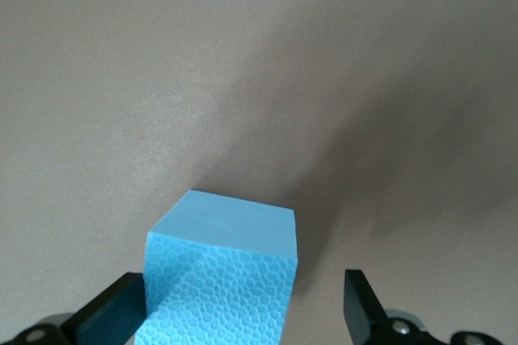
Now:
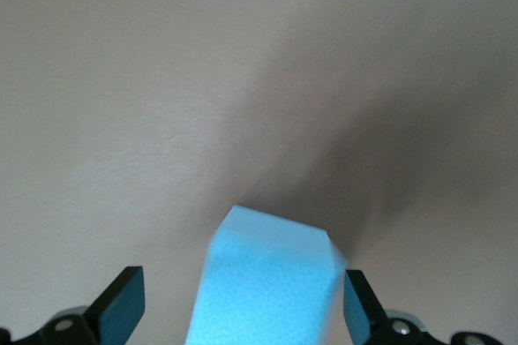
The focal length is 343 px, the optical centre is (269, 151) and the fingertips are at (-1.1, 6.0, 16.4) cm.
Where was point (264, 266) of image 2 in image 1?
[213, 255]
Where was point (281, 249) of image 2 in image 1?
[235, 234]
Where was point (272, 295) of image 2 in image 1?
[226, 288]
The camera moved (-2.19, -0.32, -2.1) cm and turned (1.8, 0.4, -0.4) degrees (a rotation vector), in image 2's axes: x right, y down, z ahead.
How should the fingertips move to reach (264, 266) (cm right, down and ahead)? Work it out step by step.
Same point in image 1: (213, 255)
Lens distortion: small
With the camera's turn undone = (213, 255) rotated by (-1.8, -0.4, 0.4) degrees = (209, 267)
Shift in x = 209 - 264 = -55 px
Pixels from centre = 209 - 269 = -60 px
Depth = (focal length * move right - pixels from centre * move ahead) / shift = (343 * (-2.19) - (-60) * (-2.1)) / (-55) = (-751.17 - 126) / (-55) = -877.17 / (-55) = 15.9 cm
Right of the camera = (x - centre x) * depth / focal length = (264 - 269) * 15.9 / 343 = -0.2 cm
Down from the camera = (y - centre y) * depth / focal length = (266 - 151) * 15.9 / 343 = 5.3 cm
Offset = (right, down, depth) - fingertips = (-0.2, 5.3, 15.9) - (-1.1, 6.0, 16.4) = (0.9, -0.7, -0.5) cm
Between the fingers? yes
